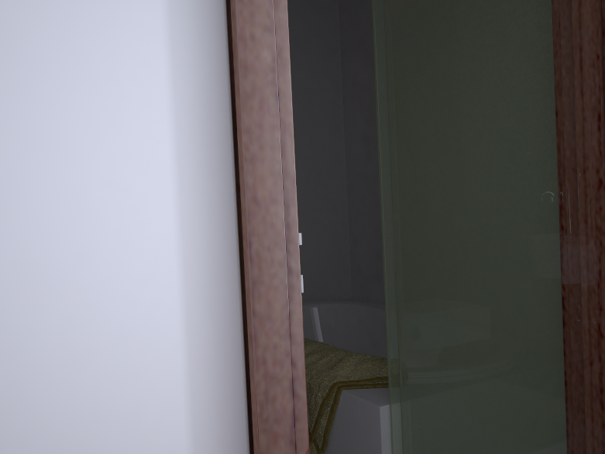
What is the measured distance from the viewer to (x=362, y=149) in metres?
4.01

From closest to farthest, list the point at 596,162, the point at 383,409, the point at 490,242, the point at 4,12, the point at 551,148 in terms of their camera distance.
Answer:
the point at 4,12, the point at 596,162, the point at 551,148, the point at 490,242, the point at 383,409

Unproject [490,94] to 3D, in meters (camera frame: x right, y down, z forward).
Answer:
(0.48, -0.34, 1.74)

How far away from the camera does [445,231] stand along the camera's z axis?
6.36 ft

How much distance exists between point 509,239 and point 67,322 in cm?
119

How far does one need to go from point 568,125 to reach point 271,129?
30.5 inches

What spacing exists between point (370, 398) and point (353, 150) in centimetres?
209

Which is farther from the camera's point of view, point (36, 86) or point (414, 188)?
point (414, 188)

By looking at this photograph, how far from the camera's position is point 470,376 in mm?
1894

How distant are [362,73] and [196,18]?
10.2 feet

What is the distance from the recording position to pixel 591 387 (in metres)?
1.39

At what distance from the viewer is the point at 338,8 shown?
4115 mm

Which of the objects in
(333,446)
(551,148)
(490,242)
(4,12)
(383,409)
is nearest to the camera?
(4,12)

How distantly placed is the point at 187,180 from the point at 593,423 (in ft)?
3.25

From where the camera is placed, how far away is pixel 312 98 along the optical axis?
4.06 meters

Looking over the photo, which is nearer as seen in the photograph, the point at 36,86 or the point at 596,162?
the point at 36,86

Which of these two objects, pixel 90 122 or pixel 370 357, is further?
pixel 370 357

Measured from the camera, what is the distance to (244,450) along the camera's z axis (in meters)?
0.99

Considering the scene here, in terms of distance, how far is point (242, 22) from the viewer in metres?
0.91

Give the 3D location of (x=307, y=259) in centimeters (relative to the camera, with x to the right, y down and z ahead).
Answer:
(3, 19, 408)

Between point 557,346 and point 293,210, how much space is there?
95cm

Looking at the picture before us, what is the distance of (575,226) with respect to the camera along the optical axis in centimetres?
143

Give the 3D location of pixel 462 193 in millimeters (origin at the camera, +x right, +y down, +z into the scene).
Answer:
(437, -92, 1863)
